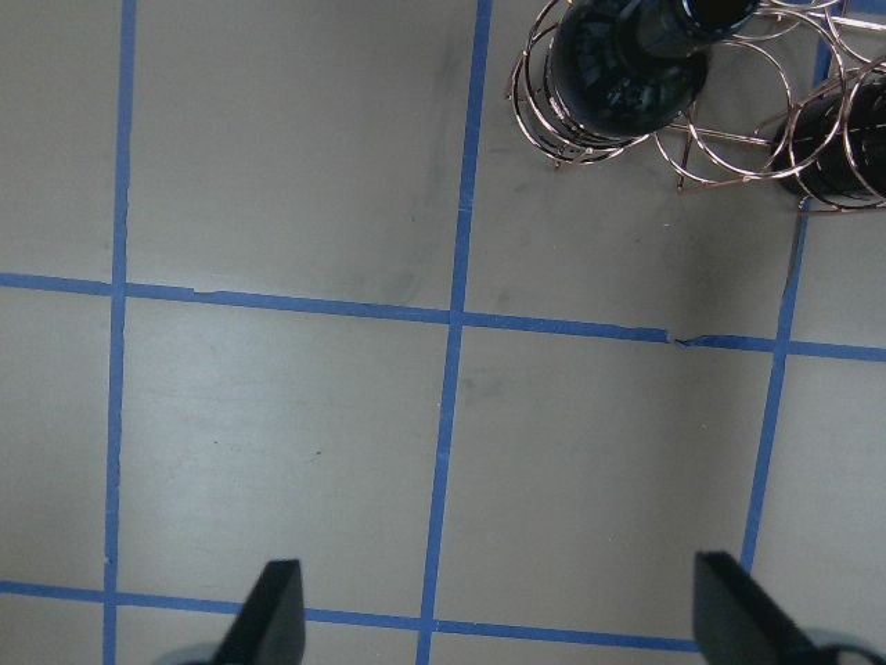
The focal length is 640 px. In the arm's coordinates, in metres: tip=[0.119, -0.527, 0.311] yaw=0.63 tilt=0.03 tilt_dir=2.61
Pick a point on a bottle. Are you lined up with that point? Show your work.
Bottle: pixel (629, 58)
Where the gripper would land: (468, 382)
Gap right in the picture ≈ 0.065 m
Gap up in the picture ≈ 0.163 m
Picture right, in the arm's axes = (cos(yaw), sin(yaw)) = (cos(0.63), sin(0.63)) = (0.808, 0.589)
Picture up, in the arm's axes = (-sin(yaw), cos(yaw)) = (-0.589, 0.808)
Move = gap right × picture right + gap up × picture up = 0.065 × (0.808, 0.589) + 0.163 × (-0.589, 0.808) = (-0.043, 0.170) m
Target = tip + move = (0.119, -0.527) + (-0.043, 0.170) = (0.076, -0.357) m
Distance to move = √((-0.043)² + 0.170²) = 0.175 m
Lined up (within 0.02 m)? 0.175 ≥ 0.02, so no
